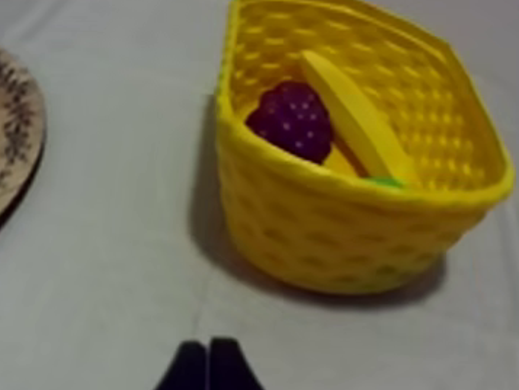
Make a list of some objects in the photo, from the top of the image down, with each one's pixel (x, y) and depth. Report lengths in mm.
purple toy grapes: [290, 115], 367 mm
yellow toy banana: [364, 128], 408 mm

